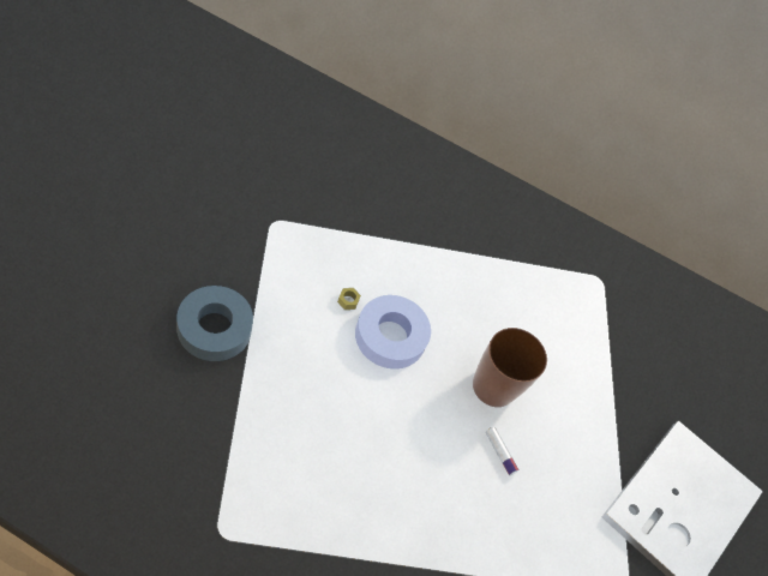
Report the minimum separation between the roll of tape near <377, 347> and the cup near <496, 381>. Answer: 5.0 cm.
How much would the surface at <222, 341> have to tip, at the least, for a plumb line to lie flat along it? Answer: 90°.
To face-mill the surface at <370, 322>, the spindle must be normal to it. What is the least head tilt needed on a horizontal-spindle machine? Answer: 90°.
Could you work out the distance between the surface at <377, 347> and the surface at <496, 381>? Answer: 11.3 cm.
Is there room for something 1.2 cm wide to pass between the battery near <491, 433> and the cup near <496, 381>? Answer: Yes.
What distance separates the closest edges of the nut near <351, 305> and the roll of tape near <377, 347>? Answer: 0.8 cm.
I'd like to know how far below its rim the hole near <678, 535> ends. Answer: 0.4 cm.
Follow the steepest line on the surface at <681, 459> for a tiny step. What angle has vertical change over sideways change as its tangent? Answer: 0°.
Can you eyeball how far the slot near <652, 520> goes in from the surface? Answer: 0.9 cm.
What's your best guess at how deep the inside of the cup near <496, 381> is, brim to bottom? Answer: 6.3 cm.
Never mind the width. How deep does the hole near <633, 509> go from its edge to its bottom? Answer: 0.7 cm.
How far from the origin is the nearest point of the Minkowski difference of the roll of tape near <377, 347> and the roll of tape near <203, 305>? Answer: 9.8 cm.
